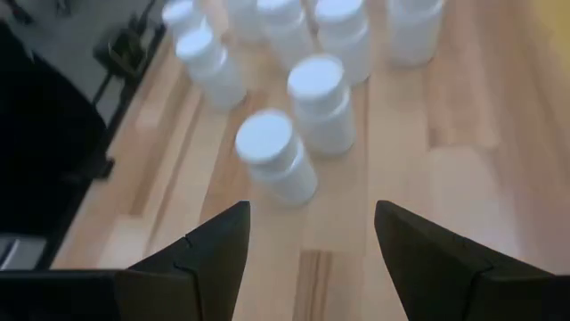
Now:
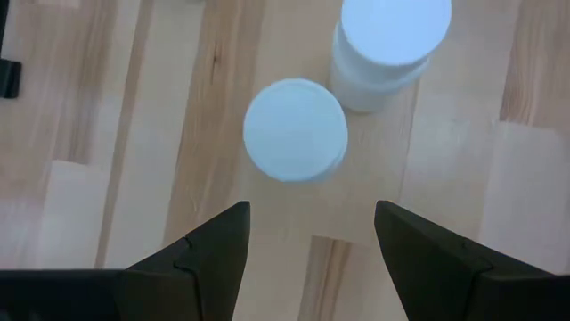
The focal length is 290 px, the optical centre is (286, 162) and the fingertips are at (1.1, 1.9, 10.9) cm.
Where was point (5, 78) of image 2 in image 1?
[104, 168]
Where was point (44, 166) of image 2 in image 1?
[111, 220]
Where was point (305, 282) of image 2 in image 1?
[296, 290]
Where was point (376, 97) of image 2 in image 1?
[328, 130]
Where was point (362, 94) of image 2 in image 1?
[318, 131]
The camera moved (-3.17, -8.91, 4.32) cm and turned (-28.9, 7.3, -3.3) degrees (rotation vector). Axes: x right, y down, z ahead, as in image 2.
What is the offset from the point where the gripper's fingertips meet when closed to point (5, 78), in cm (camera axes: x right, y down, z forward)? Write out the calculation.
Same point in image 1: (104, 168)
Lens distortion: small
Corrected for the turn = (104, 168) rotated by (28.9, -7.3, 3.3) degrees = (19, -14)
Shift in y = -14 - 78 = -92 px
Pixels from centre = -14 - 162 = -176 px
Depth = (focal length · move down - pixels from centre · move ahead) / shift = (290 · (-8.91) - (-176) · 4.32) / (-92) = (-2583.9 - (-760.32)) / (-92) = -1823.58 / (-92) = 19.8 cm
Right of the camera ≈ -19.4 cm
Down from the camera ≈ -5.8 cm
From the fingertips = (right, down, depth) - fingertips = (-19.4, -5.8, 19.8) - (1.1, 1.9, 10.9) = (-20.5, -7.7, 8.9) cm
Between the fingers? no
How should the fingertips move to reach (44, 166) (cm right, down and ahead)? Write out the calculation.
Same point in image 1: (111, 220)
Lens distortion: small
Corrected for the turn = (111, 220) rotated by (28.9, -7.3, 3.3) degrees = (48, 55)
Shift in y = 55 - 166 = -111 px
Pixels from centre = 55 - 162 = -107 px
Depth = (focal length · move down - pixels from centre · move ahead) / shift = (290 · (-8.91) - (-107) · 4.32) / (-111) = (-2583.9 - (-462.24)) / (-111) = -2121.66 / (-111) = 19.1 cm
Right of the camera ≈ -16.2 cm
Down from the camera ≈ 0.3 cm
From the fingertips = (right, down, depth) - fingertips = (-16.2, 0.3, 19.1) - (1.1, 1.9, 10.9) = (-17.3, -1.6, 8.2) cm
Between the fingers? no
